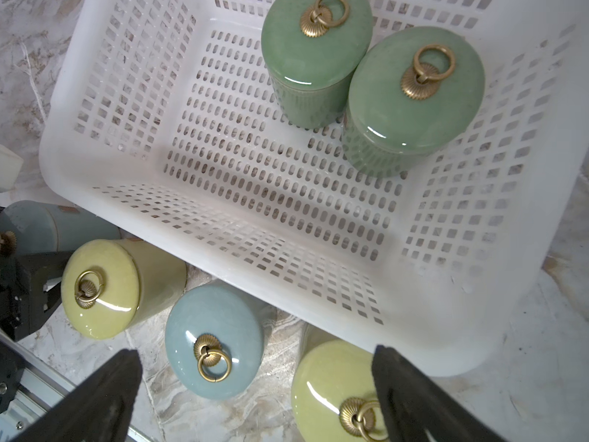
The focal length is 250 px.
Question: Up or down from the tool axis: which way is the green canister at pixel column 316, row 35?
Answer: up

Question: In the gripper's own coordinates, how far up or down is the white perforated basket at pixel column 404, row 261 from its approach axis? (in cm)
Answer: down 4.0cm

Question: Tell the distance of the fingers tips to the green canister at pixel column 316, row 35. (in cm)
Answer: ~18.9cm

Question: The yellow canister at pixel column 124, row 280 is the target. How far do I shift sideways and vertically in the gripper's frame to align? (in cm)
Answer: left 10.9cm and down 4.2cm

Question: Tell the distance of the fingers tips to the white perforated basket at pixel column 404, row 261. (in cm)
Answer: ~17.8cm

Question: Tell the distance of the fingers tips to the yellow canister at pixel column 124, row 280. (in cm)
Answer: ~15.1cm

